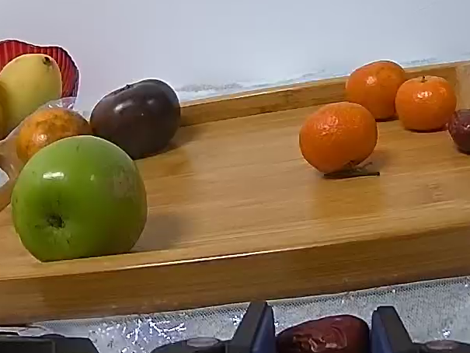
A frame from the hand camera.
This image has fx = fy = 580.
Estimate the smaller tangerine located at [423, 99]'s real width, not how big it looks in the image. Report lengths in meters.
0.036 m
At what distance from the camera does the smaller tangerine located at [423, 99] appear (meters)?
0.336 m
